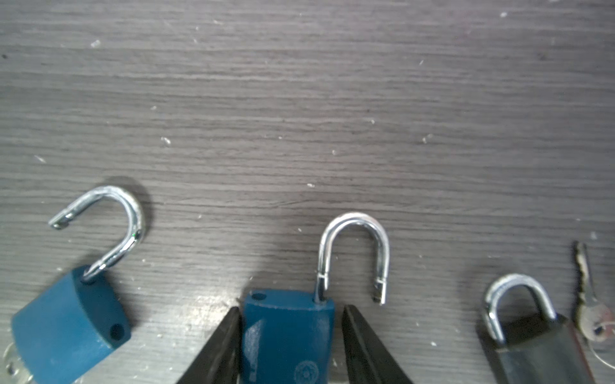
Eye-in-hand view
- Would a gripper starting at the left edge of the image have less or more risk of hitting the blue padlock near (69,322) than one at the right edge?
a. more
b. less
- a.
- As the wrist camera sees it, which direction, right or left, brings the gripper toward contact with the dark padlock near (532,346)?
a. left
b. right
- b.
- If the gripper sweeps from the far right of the camera view to the far left, does it pass the blue padlock near (69,322) before or after passing its current position?
a. before
b. after
- b.
